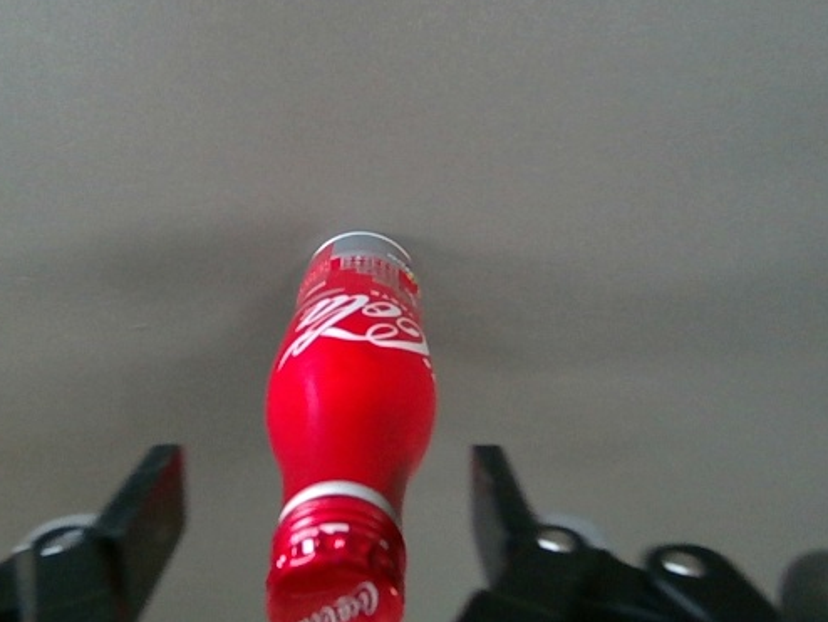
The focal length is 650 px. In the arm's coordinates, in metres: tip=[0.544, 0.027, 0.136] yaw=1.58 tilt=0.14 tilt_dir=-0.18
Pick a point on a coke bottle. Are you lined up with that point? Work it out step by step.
Coke bottle: at (347, 398)
Where the gripper would land: (319, 469)
Error right in the picture ≈ 0.007 m
Error up in the picture ≈ 0.017 m
Picture right, in the arm's axes = (cos(yaw), sin(yaw)) = (cos(1.58), sin(1.58)) = (-0.009, 1.000)
Picture up, in the arm's axes = (-sin(yaw), cos(yaw)) = (-1.000, -0.009)
Move = error right × picture right + error up × picture up = 0.007 × (-0.009, 1.000) + 0.017 × (-1.000, -0.009) = (-0.017, 0.007) m
Goal = tip + move = (0.544, 0.027) + (-0.017, 0.007) = (0.527, 0.034) m
Length of the move = √((-0.017)² + 0.007²) = 0.018 m
Lined up (within 0.02 m)? 0.018 < 0.02, so yes
